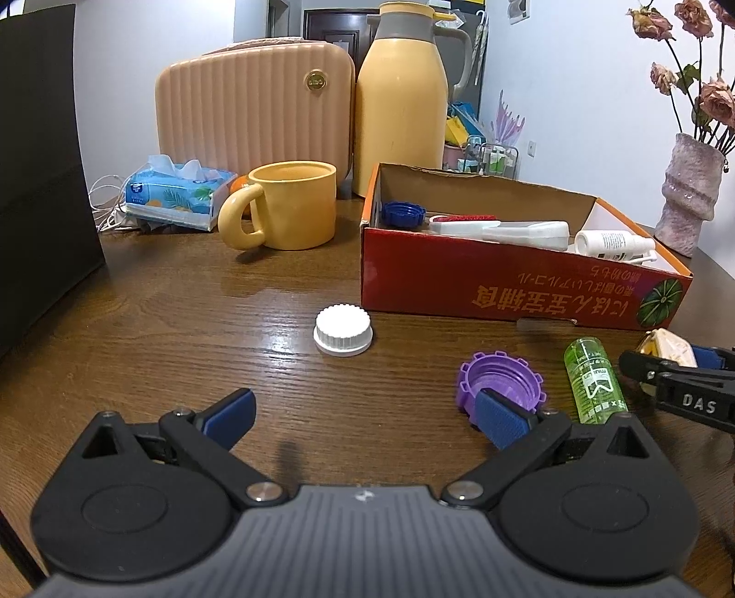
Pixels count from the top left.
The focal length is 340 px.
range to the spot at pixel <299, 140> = 43.7 centimetres
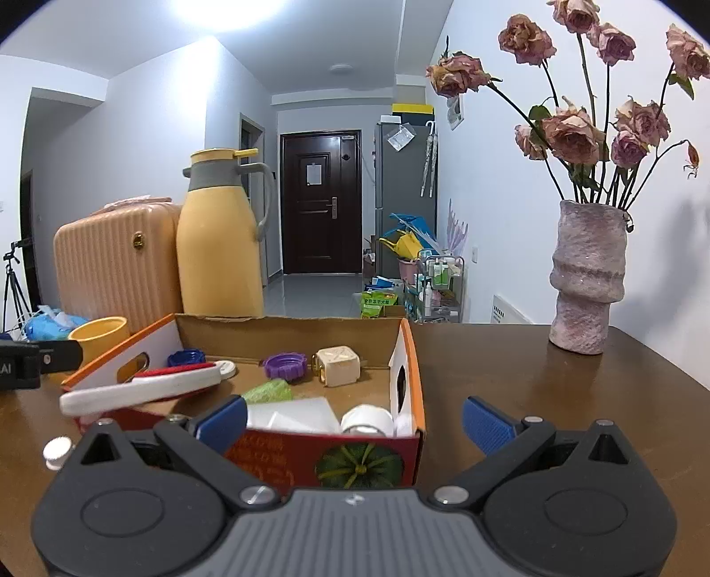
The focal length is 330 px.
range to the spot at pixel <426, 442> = 28.6 centimetres
